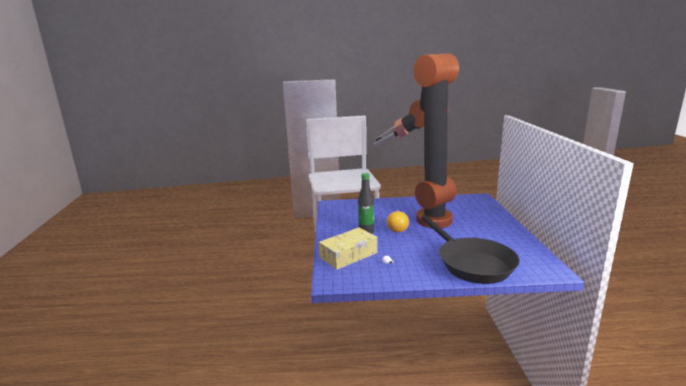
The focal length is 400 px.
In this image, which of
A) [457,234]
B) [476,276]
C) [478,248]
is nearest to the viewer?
[476,276]

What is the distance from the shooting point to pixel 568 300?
53.02 inches

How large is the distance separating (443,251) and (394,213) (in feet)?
0.88

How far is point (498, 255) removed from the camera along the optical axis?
1322mm

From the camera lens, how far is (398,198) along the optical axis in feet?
6.12

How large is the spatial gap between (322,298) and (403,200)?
79.6cm

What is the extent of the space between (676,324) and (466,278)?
1501mm

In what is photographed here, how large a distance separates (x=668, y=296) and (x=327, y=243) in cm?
200.9

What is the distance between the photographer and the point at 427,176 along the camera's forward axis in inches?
60.44

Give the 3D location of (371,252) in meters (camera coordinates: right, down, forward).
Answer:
(0.097, 0.201, 1.372)

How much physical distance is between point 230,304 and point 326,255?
1135 millimetres

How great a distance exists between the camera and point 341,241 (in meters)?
1.35

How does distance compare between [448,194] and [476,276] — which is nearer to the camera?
[476,276]

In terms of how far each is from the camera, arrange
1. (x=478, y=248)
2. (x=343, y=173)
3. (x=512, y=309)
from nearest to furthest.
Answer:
(x=478, y=248) → (x=512, y=309) → (x=343, y=173)

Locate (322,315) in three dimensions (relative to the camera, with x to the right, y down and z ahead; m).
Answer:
(-0.108, 0.639, 2.111)

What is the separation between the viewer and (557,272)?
4.065 ft

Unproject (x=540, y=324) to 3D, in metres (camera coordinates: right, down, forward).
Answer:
(0.754, 0.503, 1.547)

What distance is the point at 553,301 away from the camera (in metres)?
1.45

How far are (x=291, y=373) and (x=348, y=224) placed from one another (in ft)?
2.32

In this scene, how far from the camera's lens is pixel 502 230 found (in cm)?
152.1

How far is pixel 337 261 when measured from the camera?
4.233ft

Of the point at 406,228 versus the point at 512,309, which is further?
the point at 512,309
